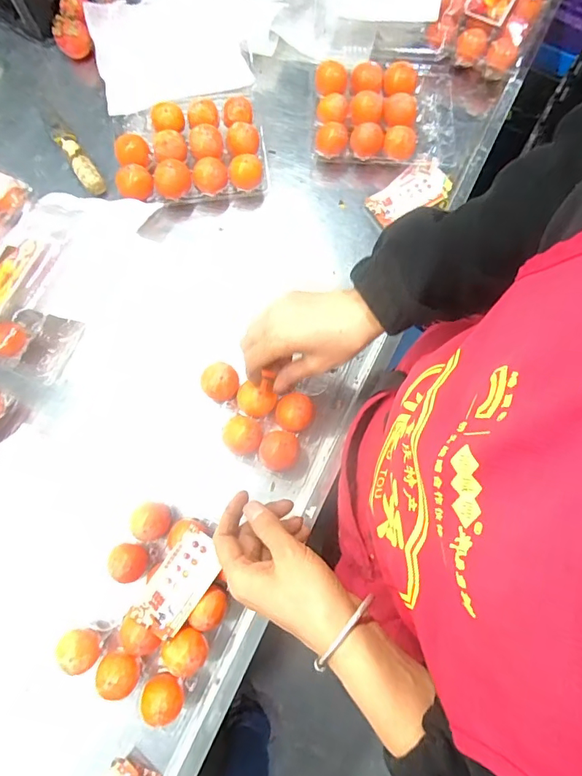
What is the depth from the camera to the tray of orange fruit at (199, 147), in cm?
60.1
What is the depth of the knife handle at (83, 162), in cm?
60.7
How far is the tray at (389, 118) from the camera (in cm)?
62.8
